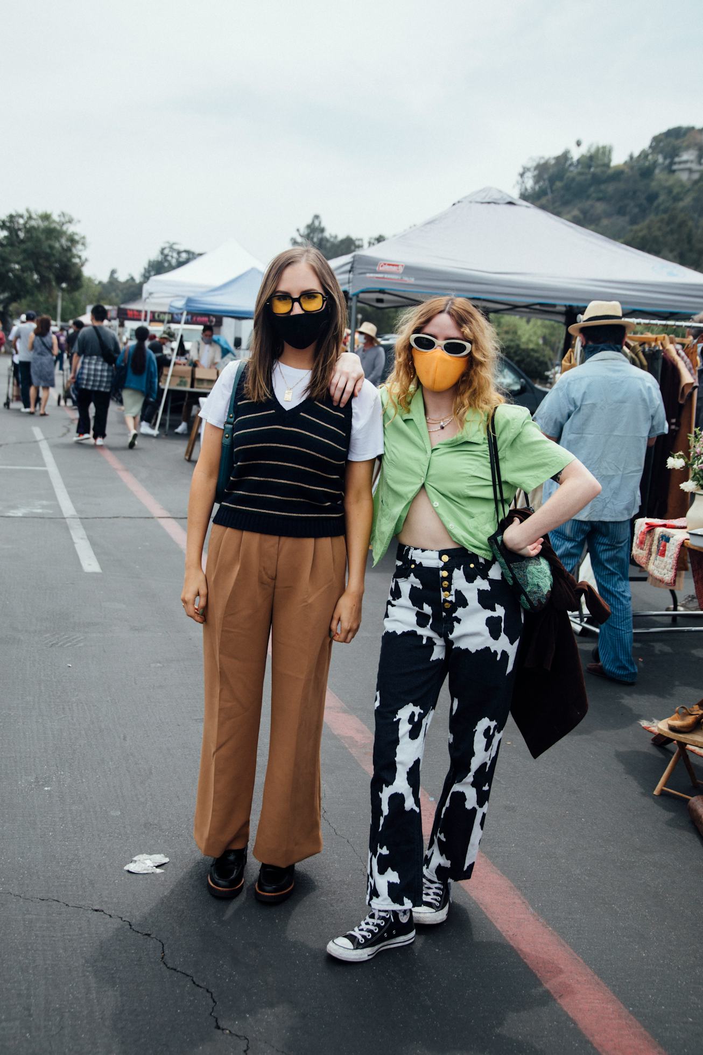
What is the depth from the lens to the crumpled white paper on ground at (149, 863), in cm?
292.0
